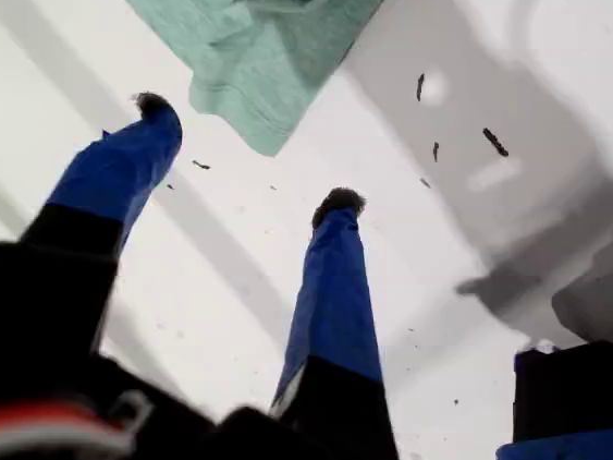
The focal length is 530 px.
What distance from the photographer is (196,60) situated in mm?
234

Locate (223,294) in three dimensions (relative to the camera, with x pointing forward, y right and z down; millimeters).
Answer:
(324, -50, 39)

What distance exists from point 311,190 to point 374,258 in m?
0.046

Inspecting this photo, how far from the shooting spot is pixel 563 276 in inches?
8.97

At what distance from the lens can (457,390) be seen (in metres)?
0.291

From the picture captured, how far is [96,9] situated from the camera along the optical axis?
24.4 centimetres

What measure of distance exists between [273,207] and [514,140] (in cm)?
11.8

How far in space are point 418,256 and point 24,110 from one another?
0.228 meters

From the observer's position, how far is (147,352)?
0.396 metres

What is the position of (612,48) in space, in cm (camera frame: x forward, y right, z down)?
(17.5, 10.0, -5.9)

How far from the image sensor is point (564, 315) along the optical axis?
0.783 ft

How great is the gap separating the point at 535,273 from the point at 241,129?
146 millimetres

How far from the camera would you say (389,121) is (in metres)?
0.220

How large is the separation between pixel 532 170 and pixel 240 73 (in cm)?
12.6

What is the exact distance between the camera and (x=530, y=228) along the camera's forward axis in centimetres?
22.2

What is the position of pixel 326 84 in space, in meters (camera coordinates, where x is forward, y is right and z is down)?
(0.221, 0.008, -0.060)

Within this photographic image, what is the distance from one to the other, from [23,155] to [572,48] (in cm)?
29.4

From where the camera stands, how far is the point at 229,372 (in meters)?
0.369
